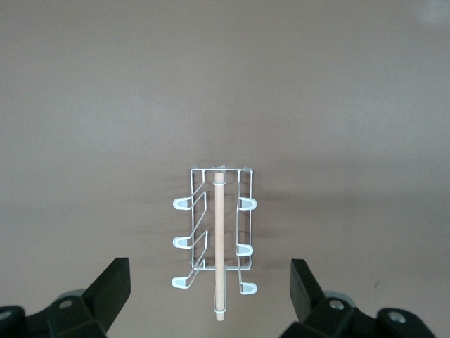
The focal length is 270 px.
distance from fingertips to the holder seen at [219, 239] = 10.9 inches
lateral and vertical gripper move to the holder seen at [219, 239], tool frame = left by 0.1 inches and down by 2.7 inches
